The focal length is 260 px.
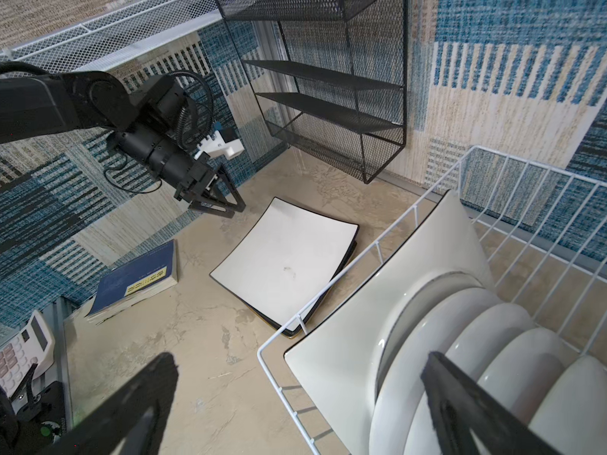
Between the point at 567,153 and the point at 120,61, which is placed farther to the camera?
the point at 120,61

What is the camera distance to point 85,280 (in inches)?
24.58

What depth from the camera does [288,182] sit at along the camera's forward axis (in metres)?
0.672

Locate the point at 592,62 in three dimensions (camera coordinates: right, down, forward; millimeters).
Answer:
(327, -176, 292)

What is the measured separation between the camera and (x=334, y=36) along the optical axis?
522 millimetres

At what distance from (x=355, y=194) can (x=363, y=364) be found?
1.397 feet

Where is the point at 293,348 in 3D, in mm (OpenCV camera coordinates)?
(-8, 83, 188)

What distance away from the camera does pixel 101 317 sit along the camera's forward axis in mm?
523

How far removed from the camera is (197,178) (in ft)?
1.264

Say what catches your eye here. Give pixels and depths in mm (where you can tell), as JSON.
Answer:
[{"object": "blue book", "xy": [138, 280], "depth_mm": 556}, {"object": "rack", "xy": [374, 252]}]

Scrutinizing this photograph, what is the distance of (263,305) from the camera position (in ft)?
1.426

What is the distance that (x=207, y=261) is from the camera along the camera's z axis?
56.5 cm

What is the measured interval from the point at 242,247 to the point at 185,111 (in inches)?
9.88

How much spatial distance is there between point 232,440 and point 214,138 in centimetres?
42.7

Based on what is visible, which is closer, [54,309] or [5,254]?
[5,254]

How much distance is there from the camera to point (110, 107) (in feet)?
1.048

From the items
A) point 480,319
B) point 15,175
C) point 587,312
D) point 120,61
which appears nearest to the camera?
point 480,319

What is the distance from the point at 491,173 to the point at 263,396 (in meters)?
0.500
